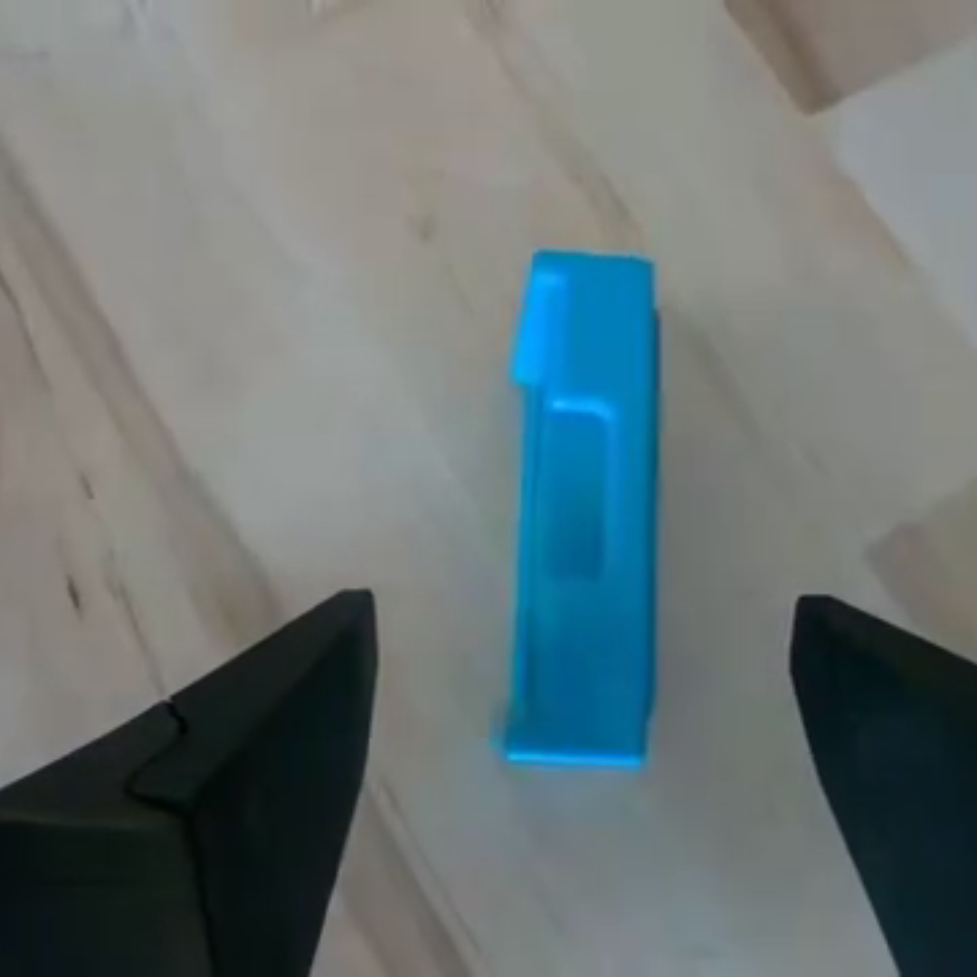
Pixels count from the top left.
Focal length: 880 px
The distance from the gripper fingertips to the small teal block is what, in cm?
1.8 centimetres.
